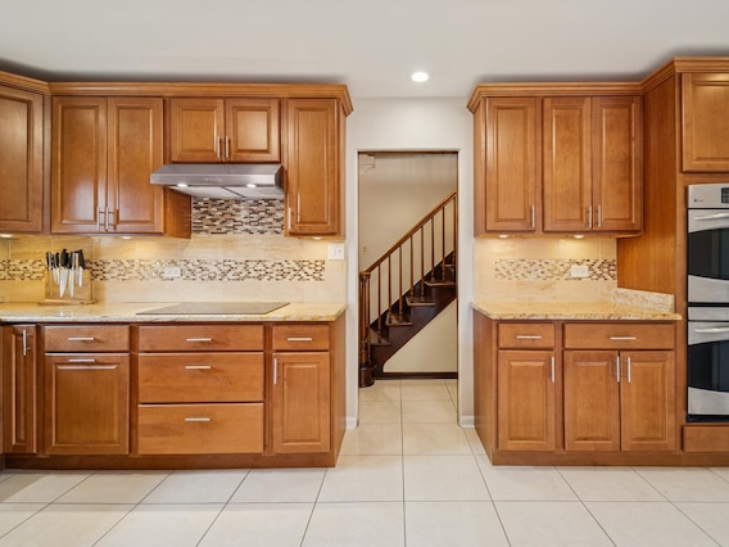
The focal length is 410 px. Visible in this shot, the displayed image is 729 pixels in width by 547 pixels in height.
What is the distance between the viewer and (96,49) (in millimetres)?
2485

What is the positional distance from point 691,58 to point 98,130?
3679 mm

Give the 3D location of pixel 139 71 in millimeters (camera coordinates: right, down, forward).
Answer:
(-1466, -1318, 2740)

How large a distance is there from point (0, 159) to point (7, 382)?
4.45ft

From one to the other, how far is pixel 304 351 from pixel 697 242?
238 cm

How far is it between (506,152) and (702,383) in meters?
1.83

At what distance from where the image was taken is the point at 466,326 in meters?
3.14

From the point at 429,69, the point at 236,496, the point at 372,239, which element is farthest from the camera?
the point at 372,239

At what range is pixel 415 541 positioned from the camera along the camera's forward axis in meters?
1.84

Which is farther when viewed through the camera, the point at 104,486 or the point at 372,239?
the point at 372,239

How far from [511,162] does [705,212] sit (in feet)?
3.73

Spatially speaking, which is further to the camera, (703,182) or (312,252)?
(312,252)

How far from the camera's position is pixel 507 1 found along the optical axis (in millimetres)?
1980

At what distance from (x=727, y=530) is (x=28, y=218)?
419cm

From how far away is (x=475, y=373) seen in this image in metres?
3.09

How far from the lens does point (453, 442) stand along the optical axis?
2.86 meters

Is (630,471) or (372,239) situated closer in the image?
(630,471)

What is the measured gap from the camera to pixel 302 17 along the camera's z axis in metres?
2.14

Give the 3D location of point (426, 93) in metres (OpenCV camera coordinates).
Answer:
(0.46, -1.33, 3.04)

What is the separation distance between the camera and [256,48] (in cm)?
244

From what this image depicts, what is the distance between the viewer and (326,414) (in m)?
2.46

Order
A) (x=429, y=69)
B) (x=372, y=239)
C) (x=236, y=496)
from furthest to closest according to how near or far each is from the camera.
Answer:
(x=372, y=239) → (x=429, y=69) → (x=236, y=496)

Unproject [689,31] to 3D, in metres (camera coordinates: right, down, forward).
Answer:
(1.77, -1.31, 2.20)
